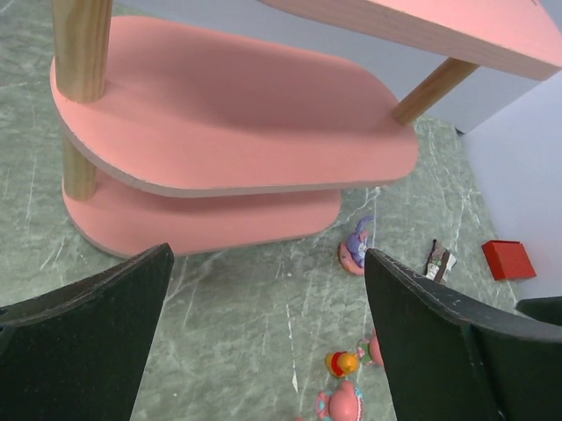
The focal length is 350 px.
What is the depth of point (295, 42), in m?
0.67
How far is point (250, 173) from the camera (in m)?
0.29
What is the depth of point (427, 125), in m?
0.87
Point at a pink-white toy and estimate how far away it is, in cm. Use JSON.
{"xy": [342, 405], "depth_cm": 39.7}
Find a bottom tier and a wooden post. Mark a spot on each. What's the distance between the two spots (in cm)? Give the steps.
Bottom tier: pixel (126, 219), depth ≈ 39.1 cm
Wooden post: pixel (453, 70), depth ≈ 36.7 cm
Difference in the image plane ≈ 39.7 cm
Depth difference = 39.1 - 36.7 = 2.4 cm
Total distance = √(difference in the image plane² + depth difference²) = √(39.7² + 2.4²) = 39.8 cm
